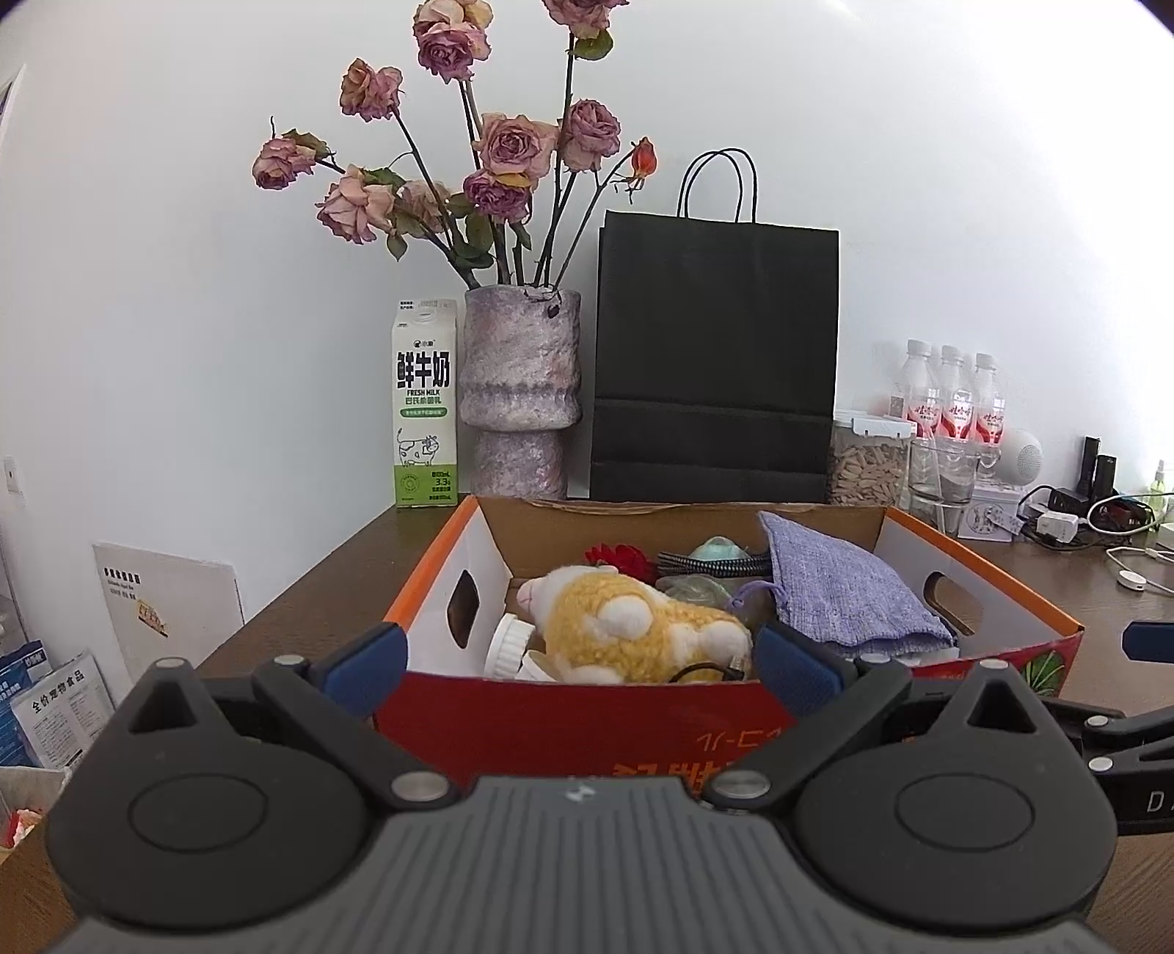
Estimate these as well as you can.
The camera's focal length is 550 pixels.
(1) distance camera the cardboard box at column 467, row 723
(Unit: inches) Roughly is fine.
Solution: Seen from the camera, the cardboard box at column 467, row 723 lies at a depth of 7in.
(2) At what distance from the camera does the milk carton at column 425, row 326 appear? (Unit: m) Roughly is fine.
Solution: The z-distance from the camera to the milk carton at column 425, row 326 is 0.57m.
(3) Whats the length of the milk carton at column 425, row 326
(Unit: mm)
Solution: The longest visible dimension of the milk carton at column 425, row 326 is 236mm.
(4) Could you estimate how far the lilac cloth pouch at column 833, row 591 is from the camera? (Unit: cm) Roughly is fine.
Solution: The distance from the camera to the lilac cloth pouch at column 833, row 591 is 26cm.
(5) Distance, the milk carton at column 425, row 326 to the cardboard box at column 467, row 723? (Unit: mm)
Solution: The Euclidean distance from the milk carton at column 425, row 326 to the cardboard box at column 467, row 723 measures 492mm.
